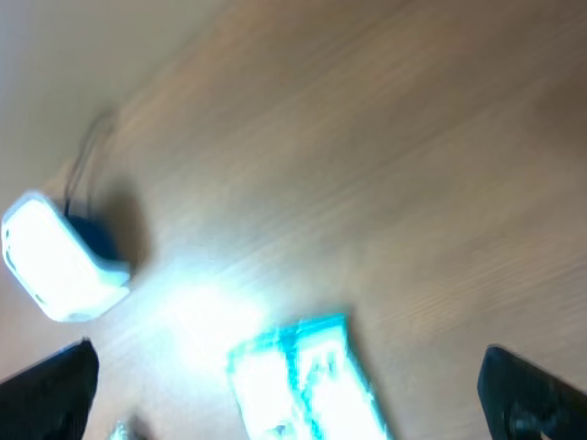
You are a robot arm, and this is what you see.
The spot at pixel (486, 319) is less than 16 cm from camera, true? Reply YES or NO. NO
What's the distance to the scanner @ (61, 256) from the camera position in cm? 42.5
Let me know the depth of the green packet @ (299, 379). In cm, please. 39.1
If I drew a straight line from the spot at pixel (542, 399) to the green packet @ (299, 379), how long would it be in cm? 34.5
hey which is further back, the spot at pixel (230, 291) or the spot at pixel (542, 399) spot at pixel (230, 291)
